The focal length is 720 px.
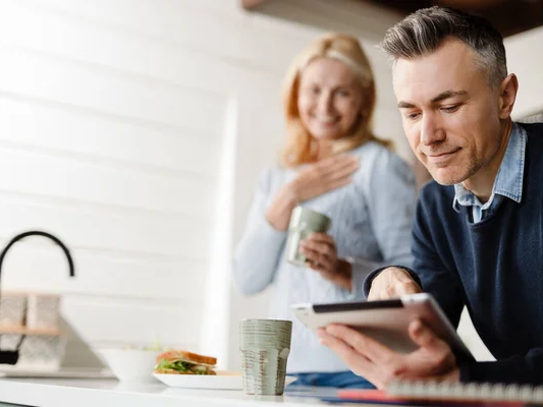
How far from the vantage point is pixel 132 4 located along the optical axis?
273 cm

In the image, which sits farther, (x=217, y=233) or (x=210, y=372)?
(x=217, y=233)

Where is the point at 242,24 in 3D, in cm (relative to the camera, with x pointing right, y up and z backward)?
(-12, 72, -293)

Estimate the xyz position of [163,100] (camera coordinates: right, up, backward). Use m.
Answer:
(-0.41, 0.39, -2.76)

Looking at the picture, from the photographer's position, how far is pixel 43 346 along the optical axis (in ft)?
7.10

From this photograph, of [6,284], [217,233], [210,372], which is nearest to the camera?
[210,372]

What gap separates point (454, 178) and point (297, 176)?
38.3 inches

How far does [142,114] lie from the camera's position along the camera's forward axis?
272 cm

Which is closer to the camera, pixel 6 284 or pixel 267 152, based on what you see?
pixel 6 284

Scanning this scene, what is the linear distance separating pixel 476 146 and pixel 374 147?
970mm

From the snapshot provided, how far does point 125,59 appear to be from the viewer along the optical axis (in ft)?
8.85

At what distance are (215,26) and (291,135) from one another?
89cm

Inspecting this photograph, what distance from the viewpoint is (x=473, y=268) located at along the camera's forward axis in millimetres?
1183

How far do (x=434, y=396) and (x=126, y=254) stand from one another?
2.11m

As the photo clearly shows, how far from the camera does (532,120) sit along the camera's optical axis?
8.75ft

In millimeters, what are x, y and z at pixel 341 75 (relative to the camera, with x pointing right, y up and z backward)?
(199, 362, -2048)

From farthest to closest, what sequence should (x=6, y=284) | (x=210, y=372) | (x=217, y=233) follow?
(x=217, y=233), (x=6, y=284), (x=210, y=372)

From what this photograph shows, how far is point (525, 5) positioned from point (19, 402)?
212 centimetres

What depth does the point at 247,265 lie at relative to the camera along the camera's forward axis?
2058 mm

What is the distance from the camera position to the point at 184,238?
2.77m

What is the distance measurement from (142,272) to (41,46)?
2.86 ft

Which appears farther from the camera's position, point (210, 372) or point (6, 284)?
point (6, 284)

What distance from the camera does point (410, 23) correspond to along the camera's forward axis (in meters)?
1.08
